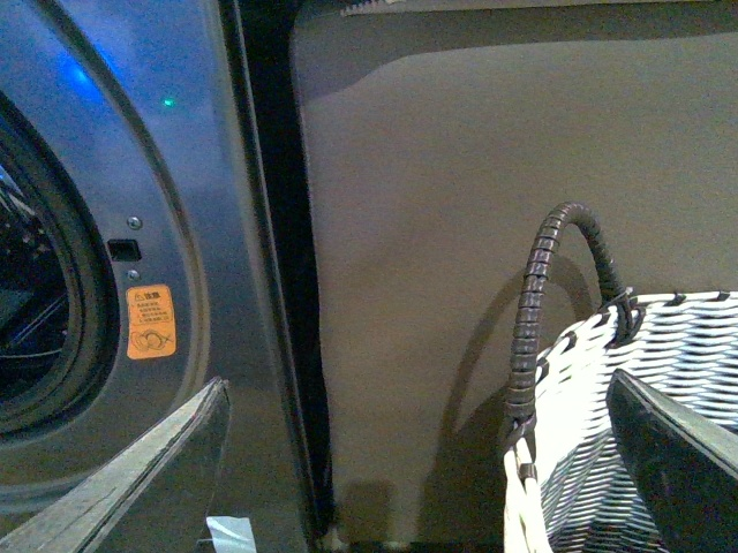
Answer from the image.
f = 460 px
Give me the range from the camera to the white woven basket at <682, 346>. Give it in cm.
33.5 centimetres
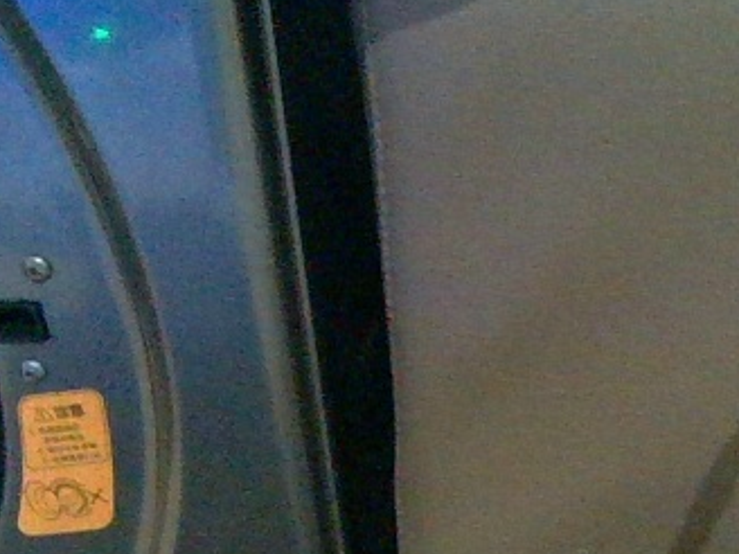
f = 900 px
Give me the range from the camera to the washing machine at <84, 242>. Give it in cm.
30.3 centimetres
